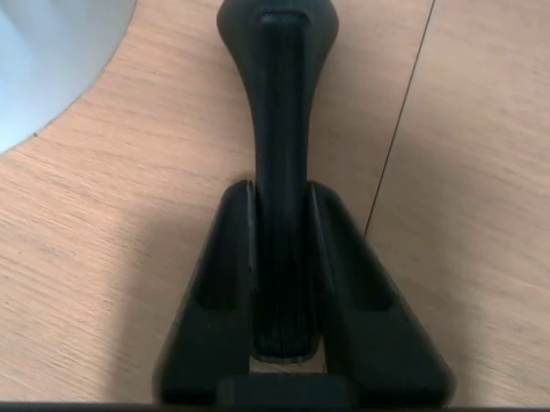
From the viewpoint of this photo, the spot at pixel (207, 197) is 146 mm away.
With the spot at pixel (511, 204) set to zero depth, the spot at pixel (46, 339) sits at -31 mm.
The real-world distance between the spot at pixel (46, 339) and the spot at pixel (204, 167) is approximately 83 mm.
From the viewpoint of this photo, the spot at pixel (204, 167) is 148 mm away.
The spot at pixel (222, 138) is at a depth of 149 mm.
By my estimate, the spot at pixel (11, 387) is 122 mm from the camera.
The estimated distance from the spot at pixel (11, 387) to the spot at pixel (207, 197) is 94 mm.
